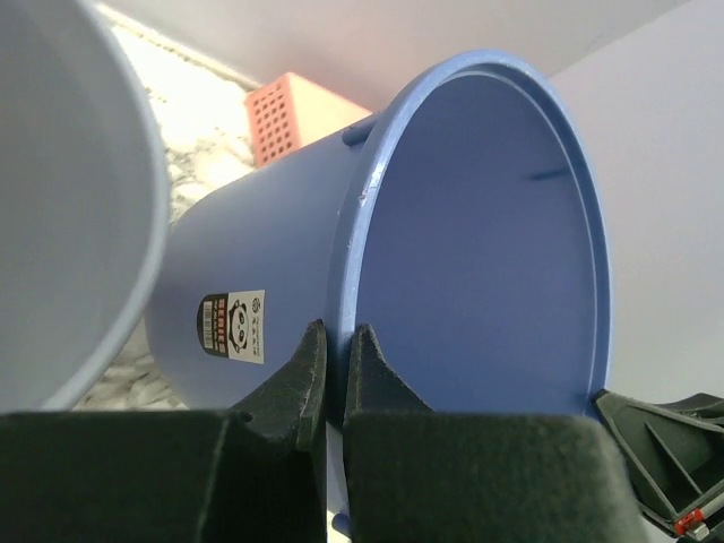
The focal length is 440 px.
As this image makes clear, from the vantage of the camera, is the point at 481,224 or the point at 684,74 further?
the point at 684,74

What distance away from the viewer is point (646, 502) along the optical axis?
10.58 inches

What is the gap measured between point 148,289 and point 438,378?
0.208 metres

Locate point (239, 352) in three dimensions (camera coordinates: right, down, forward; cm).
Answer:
(-5.3, 3.2, 18.5)

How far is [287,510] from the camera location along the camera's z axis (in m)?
0.060

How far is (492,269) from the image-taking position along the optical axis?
12.25 inches

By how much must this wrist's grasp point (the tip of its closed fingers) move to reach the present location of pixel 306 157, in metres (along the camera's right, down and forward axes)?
(-0.019, -0.070, 0.042)

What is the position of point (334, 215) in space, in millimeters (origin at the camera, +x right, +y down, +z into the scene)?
(-11, -21, 154)

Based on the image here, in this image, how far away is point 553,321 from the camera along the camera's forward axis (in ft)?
0.993

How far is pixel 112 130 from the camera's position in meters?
0.205

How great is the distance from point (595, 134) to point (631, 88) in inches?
3.34

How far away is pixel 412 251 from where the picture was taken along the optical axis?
1.030ft

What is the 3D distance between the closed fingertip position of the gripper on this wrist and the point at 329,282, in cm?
2.3

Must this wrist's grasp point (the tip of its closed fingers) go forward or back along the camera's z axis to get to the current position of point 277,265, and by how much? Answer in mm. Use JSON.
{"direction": "forward", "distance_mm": 23}

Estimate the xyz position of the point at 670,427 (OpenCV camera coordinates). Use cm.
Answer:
(18.9, 9.3, 27.3)

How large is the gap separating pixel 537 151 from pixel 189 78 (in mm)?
492

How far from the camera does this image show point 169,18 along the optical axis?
1.775 feet

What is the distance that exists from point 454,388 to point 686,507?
149 millimetres

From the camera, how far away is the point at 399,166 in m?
0.265

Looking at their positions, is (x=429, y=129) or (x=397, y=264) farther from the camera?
(x=397, y=264)

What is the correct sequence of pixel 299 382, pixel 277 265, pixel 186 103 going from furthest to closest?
1. pixel 186 103
2. pixel 277 265
3. pixel 299 382

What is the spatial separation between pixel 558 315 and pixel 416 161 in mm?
144

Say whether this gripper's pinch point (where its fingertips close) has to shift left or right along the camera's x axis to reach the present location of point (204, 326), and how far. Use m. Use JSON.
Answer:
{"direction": "left", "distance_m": 0.071}

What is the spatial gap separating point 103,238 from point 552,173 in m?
0.254

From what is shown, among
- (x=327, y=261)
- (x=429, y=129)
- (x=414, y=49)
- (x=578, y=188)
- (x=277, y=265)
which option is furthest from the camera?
(x=414, y=49)

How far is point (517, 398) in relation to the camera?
0.989 ft
